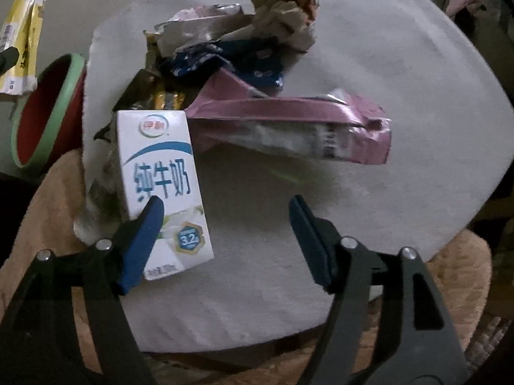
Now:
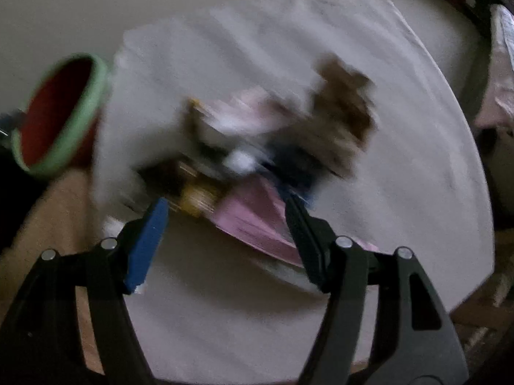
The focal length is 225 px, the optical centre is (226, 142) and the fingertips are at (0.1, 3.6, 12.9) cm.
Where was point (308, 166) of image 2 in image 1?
[269, 55]
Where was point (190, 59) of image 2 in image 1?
[150, 23]
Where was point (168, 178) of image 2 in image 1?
[134, 91]
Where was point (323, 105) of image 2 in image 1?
[263, 0]
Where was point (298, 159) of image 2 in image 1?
[257, 51]
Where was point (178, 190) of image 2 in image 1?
[144, 97]
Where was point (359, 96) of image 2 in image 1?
out of view
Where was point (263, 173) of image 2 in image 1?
[224, 65]
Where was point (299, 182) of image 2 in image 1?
[263, 68]
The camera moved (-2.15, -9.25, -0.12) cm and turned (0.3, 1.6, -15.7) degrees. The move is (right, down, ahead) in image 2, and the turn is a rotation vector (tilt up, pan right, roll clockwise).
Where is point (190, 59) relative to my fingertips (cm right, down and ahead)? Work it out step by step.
Match in image 1: (150, 23)
Lens distortion: too large to triangulate
Estimated depth ≈ 29.3 cm
Right of the camera ≈ -5.1 cm
Down from the camera ≈ -11.4 cm
From the fingertips = (right, down, depth) - fingertips = (-5.1, -11.4, 29.3) - (0.1, 3.6, 12.9) = (-5.2, -15.0, 16.4) cm
If I closed now, would that point be between the fingertips? no
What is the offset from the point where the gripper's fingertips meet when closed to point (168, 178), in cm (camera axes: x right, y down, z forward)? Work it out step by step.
Match in image 1: (134, 91)
Lens distortion: small
Corrected for the turn = (134, 91) rotated by (-0.3, -1.6, 15.7) degrees = (144, 68)
Shift in y = 68 - 178 = -110 px
Pixels from centre = 68 - 142 = -74 px
Depth = (focal length * move down - pixels from centre * move ahead) / shift = (225 * (-9.25) - (-74) * (-0.12)) / (-110) = (-2081.25 - 8.88) / (-110) = -2090.13 / (-110) = 19.0 cm
Right of the camera ≈ -5.1 cm
Down from the camera ≈ 3.2 cm
From the fingertips = (right, down, depth) - fingertips = (-5.1, 3.2, 19.0) - (0.1, 3.6, 12.9) = (-5.2, -0.4, 6.1) cm
If I closed now, would that point be between the fingertips? no
